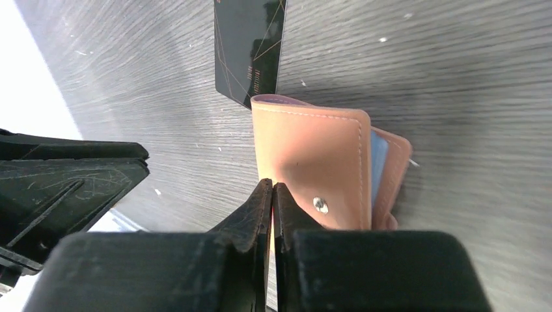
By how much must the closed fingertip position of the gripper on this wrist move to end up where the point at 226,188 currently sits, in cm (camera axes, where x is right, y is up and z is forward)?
(-4.1, -1.0, 9.3)

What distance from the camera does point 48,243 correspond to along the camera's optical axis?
0.554 ft

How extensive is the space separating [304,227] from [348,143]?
4.4 centimetres

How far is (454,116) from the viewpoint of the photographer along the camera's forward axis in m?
0.104

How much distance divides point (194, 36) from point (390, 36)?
5.21 inches

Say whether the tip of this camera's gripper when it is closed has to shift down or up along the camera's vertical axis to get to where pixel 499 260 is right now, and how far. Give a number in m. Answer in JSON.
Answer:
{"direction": "down", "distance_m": 0.026}

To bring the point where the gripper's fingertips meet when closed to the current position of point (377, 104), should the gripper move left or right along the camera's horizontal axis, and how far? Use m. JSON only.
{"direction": "right", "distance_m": 0.047}

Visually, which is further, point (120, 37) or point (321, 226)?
point (120, 37)

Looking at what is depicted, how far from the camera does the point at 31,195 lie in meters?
0.156

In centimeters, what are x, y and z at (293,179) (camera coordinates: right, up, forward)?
(0.8, -1.1, 14.7)

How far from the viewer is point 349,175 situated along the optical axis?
4.77 inches

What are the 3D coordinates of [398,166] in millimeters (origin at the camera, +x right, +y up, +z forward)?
(52, -4, 122)

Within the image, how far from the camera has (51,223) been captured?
0.167 m

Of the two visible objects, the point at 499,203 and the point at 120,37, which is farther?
the point at 120,37

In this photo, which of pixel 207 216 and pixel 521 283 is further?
pixel 207 216

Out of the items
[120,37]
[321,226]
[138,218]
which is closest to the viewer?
[321,226]

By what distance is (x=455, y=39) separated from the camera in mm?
94

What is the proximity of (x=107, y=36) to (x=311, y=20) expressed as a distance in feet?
0.832

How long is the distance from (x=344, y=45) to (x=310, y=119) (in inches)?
1.40

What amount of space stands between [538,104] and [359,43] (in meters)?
0.064

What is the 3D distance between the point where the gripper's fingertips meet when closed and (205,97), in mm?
99

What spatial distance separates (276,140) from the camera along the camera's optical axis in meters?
0.141

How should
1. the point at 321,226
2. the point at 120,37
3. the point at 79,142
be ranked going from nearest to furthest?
1. the point at 321,226
2. the point at 79,142
3. the point at 120,37

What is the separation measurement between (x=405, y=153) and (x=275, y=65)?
0.263ft

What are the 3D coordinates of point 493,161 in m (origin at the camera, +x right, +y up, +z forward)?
(0.078, -0.002, 0.101)

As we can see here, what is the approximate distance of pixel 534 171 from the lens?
0.094 m

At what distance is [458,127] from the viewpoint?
10.4 centimetres
